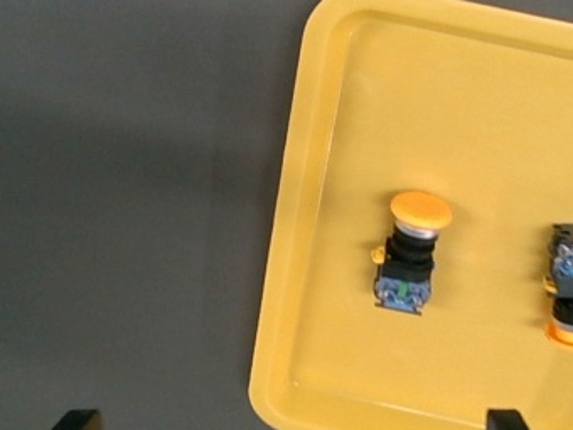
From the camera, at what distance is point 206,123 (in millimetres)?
435

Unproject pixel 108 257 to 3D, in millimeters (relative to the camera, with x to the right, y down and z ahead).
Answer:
(-132, 31, 495)

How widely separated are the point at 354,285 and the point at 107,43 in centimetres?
23.3

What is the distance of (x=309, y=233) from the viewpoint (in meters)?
0.44

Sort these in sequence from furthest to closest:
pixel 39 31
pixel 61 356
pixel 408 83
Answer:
pixel 61 356
pixel 39 31
pixel 408 83

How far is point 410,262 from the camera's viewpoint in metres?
0.42

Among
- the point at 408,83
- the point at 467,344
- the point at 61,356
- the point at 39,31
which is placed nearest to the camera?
the point at 408,83

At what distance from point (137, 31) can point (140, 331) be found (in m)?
0.23

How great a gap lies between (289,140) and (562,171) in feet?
0.57

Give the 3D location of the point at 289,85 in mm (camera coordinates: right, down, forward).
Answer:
(2, -82, 412)

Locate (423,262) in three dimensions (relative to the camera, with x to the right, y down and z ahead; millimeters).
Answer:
(89, 30, 418)

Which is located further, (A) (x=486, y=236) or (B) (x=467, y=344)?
(B) (x=467, y=344)

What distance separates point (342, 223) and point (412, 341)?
0.353 feet

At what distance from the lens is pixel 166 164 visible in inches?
17.85

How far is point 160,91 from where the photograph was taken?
0.43m

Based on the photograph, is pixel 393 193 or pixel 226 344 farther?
pixel 226 344

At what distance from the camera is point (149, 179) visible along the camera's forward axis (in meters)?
0.46

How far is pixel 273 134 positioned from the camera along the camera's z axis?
16.88 inches

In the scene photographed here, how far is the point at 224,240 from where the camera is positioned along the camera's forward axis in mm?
470

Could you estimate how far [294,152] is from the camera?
0.40m

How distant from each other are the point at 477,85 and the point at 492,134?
1.30 inches

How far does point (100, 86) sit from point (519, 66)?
0.880 ft

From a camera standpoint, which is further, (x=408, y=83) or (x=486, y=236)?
(x=486, y=236)
